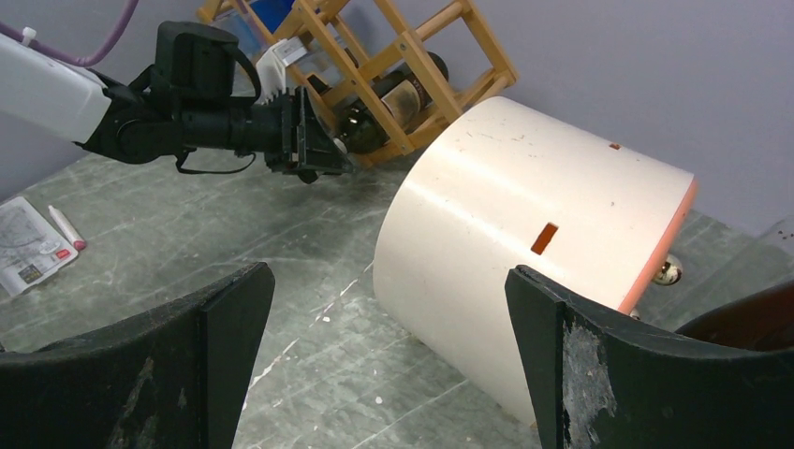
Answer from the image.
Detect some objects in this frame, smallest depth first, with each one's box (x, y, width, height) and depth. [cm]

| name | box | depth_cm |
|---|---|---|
| brown glass object | [676, 281, 118, 71] | 26.8 |
| white cylinder | [374, 97, 323, 328] | 27.8 |
| wooden wine rack | [198, 0, 321, 167] | 52.9 |
| white marker | [49, 205, 38, 47] | 56.6 |
| wine bottle | [339, 52, 109, 102] | 57.8 |

